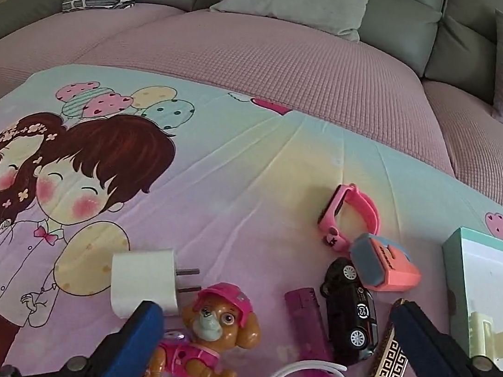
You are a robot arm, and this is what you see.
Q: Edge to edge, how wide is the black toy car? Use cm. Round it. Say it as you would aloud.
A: Three centimetres.
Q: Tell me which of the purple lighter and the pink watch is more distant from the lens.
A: The pink watch.
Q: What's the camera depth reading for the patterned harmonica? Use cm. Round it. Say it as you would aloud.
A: Sixteen centimetres.
